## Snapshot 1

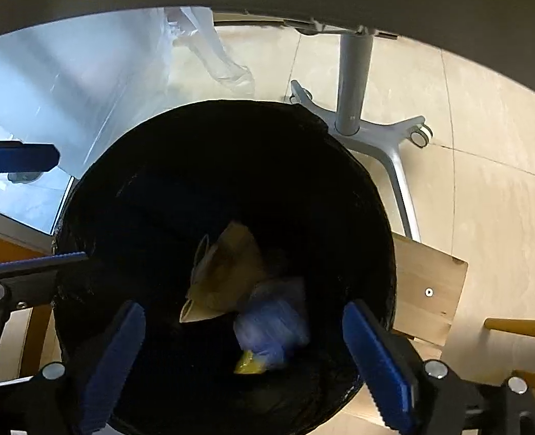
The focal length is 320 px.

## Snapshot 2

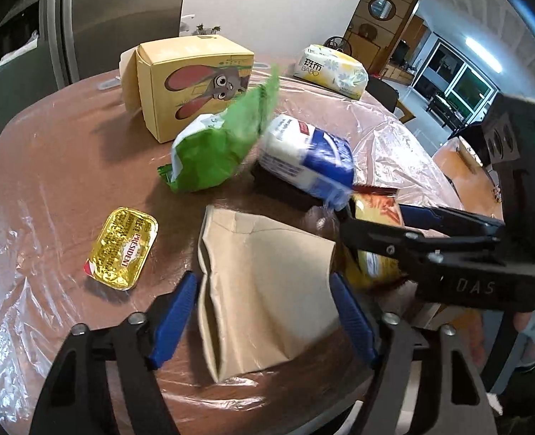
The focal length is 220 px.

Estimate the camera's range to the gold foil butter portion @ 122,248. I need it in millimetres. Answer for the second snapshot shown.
Depth: 102 mm.
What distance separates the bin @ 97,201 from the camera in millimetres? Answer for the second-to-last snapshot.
Roughly 219 mm from the viewpoint.
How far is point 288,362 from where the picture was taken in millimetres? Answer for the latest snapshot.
That's 106 mm.
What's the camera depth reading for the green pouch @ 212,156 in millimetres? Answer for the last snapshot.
That's 109 mm.
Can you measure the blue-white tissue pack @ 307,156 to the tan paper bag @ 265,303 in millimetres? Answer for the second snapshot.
The distance is about 87 mm.
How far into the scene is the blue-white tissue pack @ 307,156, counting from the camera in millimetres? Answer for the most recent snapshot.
It's roughly 124 mm from the lens.
